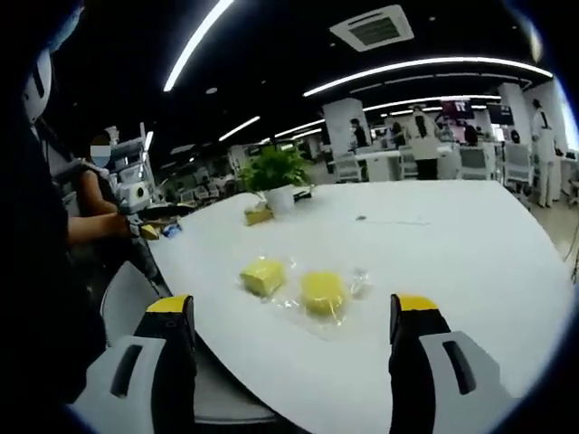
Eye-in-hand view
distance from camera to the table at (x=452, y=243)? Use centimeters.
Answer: 33.5 cm
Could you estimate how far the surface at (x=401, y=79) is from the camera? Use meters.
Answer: 3.425 m
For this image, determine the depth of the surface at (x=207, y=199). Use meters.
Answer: 5.178 m
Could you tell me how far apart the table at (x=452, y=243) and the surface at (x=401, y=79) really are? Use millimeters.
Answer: 5343 mm
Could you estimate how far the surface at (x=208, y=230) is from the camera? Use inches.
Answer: 38.7 in
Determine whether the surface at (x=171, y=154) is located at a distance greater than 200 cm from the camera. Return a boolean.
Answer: true
